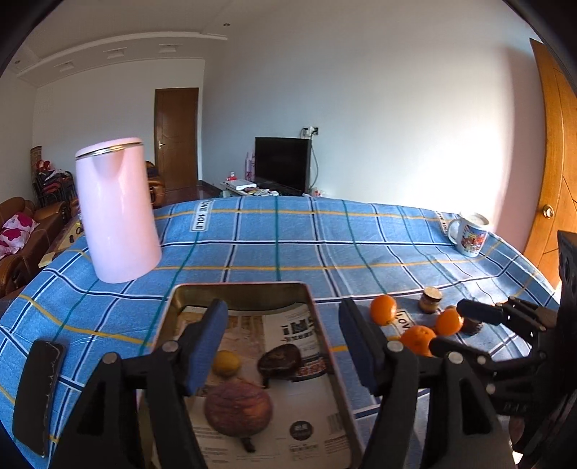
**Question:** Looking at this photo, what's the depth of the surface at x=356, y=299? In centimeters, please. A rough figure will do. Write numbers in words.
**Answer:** Twenty-eight centimetres.

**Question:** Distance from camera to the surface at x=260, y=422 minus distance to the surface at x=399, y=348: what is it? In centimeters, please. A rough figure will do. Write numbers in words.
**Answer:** Four centimetres.

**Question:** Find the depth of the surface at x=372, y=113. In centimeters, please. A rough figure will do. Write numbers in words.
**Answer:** One hundred twenty centimetres.

